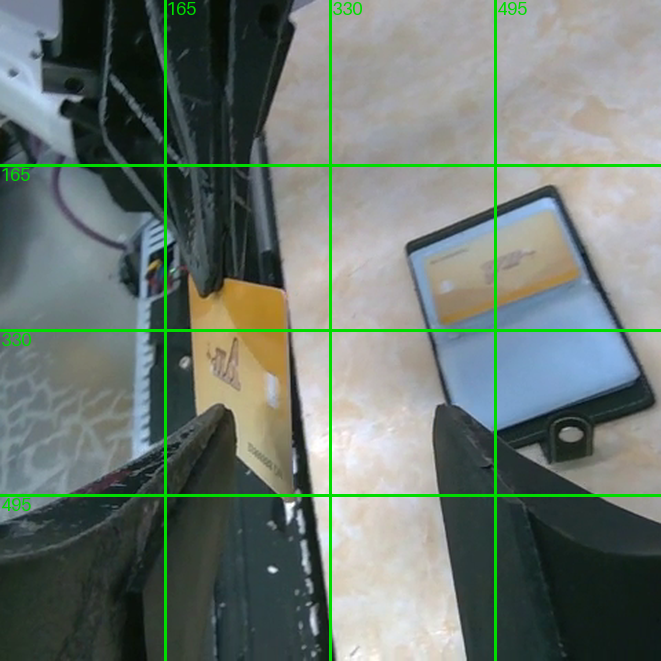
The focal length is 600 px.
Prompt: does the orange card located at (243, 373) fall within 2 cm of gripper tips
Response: No

